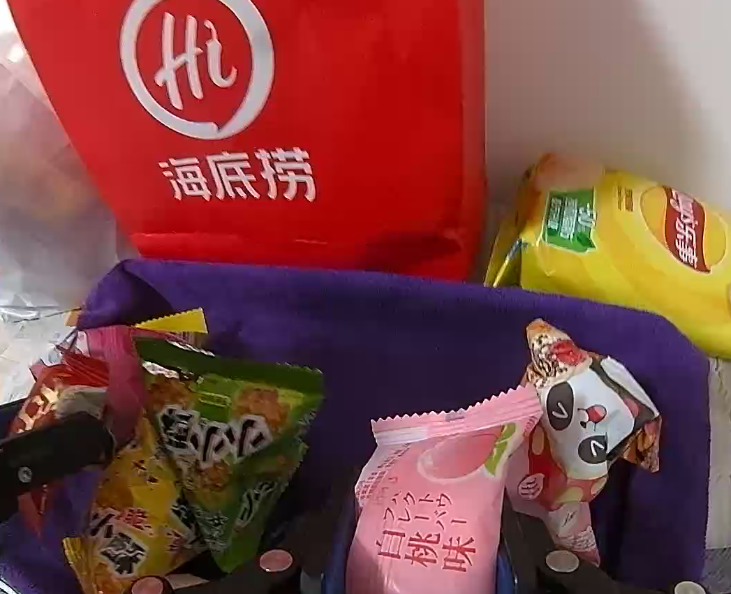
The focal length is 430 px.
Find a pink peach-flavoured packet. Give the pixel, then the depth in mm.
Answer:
[431, 525], 81 mm

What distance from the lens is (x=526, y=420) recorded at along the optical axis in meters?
0.098

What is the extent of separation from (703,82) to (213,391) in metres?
0.313

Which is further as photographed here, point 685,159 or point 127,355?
point 685,159

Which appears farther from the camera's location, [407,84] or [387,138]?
[387,138]

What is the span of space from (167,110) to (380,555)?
0.203 meters

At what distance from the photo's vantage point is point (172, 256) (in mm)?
262

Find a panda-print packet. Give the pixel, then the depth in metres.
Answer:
(585, 427), 0.115 metres

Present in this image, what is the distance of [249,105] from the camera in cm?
16.7

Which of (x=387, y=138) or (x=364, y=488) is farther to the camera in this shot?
(x=387, y=138)

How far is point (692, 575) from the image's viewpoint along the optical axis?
9.5cm

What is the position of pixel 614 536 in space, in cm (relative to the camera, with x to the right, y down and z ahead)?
(9.5, 9.0, 12.6)

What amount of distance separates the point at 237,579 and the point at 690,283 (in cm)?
23.3

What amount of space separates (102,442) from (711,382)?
0.943ft

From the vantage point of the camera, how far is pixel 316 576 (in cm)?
6.7

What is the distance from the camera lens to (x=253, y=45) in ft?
0.472

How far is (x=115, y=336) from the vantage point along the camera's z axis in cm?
17.5

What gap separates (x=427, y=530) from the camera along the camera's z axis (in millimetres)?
80

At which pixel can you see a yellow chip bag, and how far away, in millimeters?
(641, 246), 190 millimeters

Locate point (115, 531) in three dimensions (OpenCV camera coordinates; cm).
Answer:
(-9.2, 7.6, 11.7)

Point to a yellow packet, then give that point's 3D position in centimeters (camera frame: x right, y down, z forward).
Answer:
(132, 525), at (-8.6, 7.5, 12.0)
